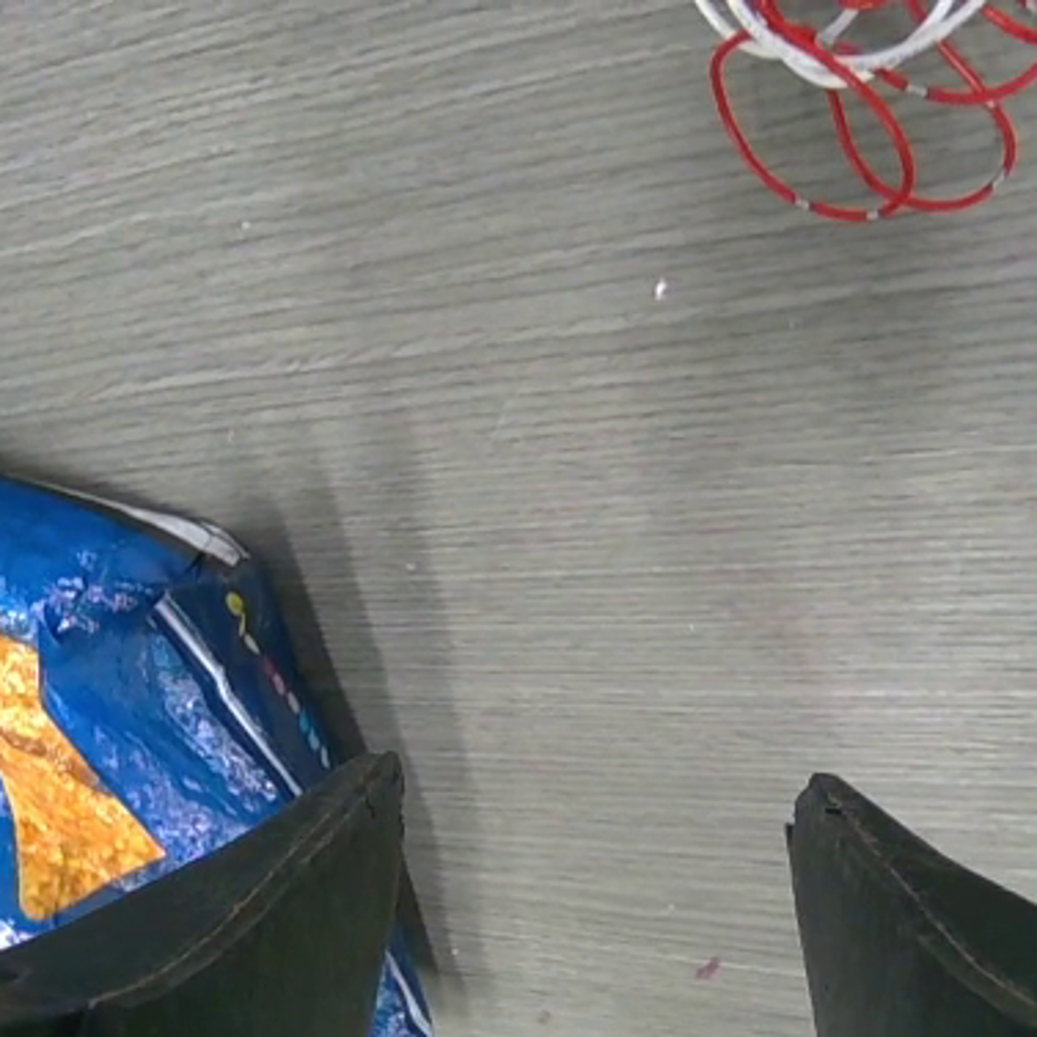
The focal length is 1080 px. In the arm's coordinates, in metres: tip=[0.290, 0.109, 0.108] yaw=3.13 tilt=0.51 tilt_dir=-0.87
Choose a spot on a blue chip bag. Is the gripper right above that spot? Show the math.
Blue chip bag: at (12, 694)
Spot straight below the gripper: (752, 547)
Offset right in the image ≈ -0.194 m
Offset up in the image ≈ -0.060 m
Image right, in the arm's axes = (cos(yaw), sin(yaw)) = (cos(3.13), sin(3.13)) = (-1.000, 0.012)
Image up, in the arm's axes = (-sin(yaw), cos(yaw)) = (-0.012, -1.000)
Move = offset right × image right + offset up × image up = -0.194 × (-1.000, 0.012) + (-0.060) × (-0.012, -1.000) = (0.195, 0.058) m
Goal = tip + move = (0.290, 0.109) + (0.195, 0.058) = (0.485, 0.167) m
Distance to move = √(0.195² + 0.058²) = 0.203 m
Lined up (within 0.02 m)? 0.203 ≥ 0.02, so no
